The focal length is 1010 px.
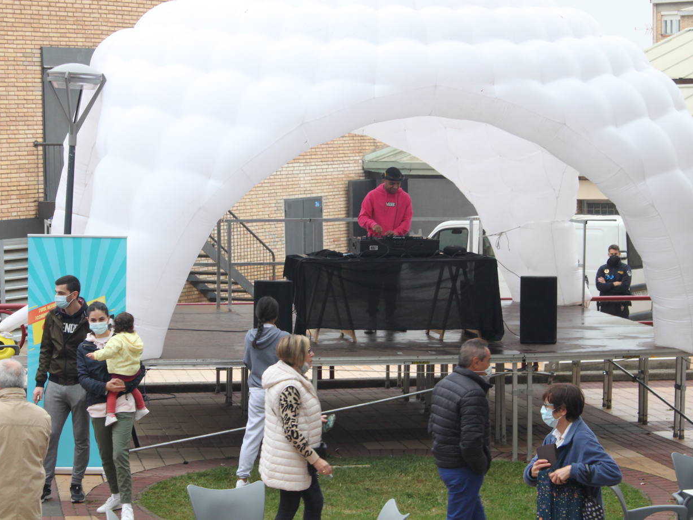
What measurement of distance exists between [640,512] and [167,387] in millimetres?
8412

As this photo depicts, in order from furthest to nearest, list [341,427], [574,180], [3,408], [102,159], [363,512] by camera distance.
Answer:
[574,180] → [341,427] → [102,159] → [363,512] → [3,408]

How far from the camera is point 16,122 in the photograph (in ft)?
58.5

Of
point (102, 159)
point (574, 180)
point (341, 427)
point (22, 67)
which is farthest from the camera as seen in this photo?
point (22, 67)

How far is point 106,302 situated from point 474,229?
1095 cm

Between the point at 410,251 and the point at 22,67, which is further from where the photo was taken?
the point at 22,67

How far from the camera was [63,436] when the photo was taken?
8.45 m

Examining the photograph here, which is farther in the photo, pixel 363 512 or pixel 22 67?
pixel 22 67

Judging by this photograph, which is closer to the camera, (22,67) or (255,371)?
(255,371)

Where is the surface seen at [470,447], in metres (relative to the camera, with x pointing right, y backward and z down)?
(0.71, -5.76, 1.07)

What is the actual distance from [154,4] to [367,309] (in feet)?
37.4

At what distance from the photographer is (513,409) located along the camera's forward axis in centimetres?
928

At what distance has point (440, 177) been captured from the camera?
23.9 metres

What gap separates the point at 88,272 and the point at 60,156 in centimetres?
1060

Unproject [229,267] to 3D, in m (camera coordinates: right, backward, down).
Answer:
(-1.56, -13.38, 0.09)

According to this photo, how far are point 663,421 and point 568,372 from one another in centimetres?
276

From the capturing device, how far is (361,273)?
10.2m

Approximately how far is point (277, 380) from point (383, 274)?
14.2 feet

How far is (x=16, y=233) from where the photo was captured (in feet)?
58.5

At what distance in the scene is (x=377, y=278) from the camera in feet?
33.5

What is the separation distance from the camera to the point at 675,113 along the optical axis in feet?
33.8

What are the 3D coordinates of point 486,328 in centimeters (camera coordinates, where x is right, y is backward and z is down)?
(141, -1022, 70)

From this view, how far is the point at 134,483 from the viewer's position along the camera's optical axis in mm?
8627
